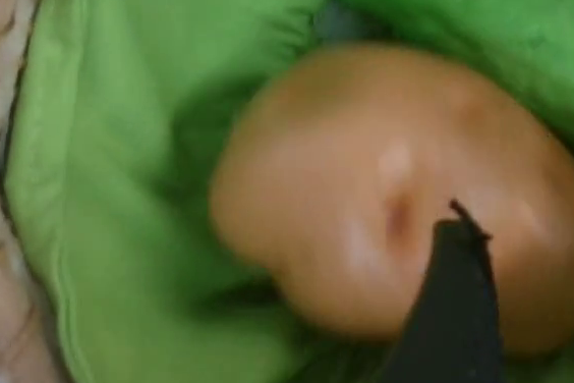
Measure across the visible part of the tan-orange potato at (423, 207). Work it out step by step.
Real size ~ 6.0 cm
Edges: (324, 327), (513, 100)
Size in pixels = sqrt((513 - 324)**2 + (327 - 100)**2) = 295 px
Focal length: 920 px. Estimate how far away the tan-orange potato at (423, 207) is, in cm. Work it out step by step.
Depth = focal length * real size / size in pixels = 920 * 6.0 / 295 = 18.7 cm
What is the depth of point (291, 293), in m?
0.182
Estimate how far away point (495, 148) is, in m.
0.182
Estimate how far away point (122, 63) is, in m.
0.194
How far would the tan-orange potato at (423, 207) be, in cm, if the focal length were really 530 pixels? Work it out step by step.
Depth = focal length * real size / size in pixels = 530 * 6.0 / 295 = 10.8 cm
